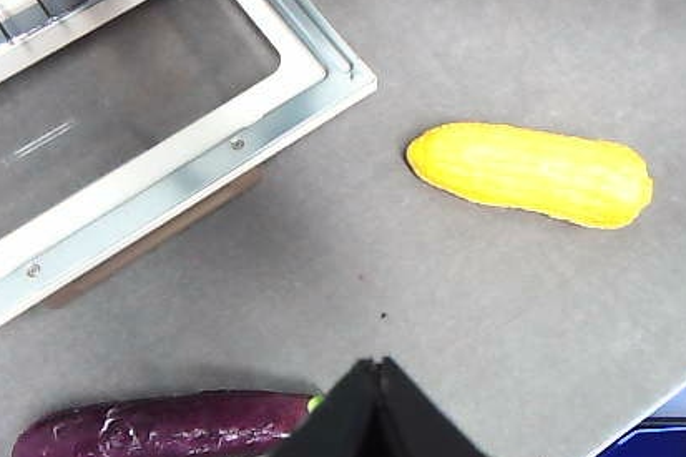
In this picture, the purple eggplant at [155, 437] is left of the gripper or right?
Left
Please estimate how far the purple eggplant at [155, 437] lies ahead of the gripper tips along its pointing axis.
Around 20.1 cm
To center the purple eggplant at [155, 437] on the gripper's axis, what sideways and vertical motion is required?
Left: 10.6 cm, then down: 15.0 cm
